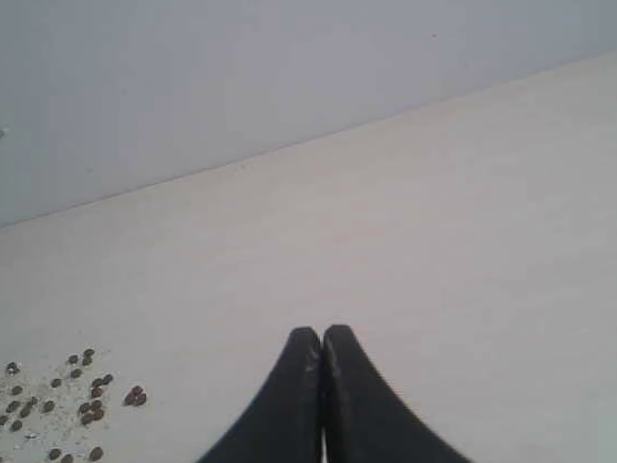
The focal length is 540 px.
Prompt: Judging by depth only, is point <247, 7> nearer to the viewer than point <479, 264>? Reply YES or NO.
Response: NO

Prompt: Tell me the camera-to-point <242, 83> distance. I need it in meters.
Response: 0.628

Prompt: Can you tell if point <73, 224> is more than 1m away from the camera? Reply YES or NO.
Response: NO

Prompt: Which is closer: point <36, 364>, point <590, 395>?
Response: point <590, 395>

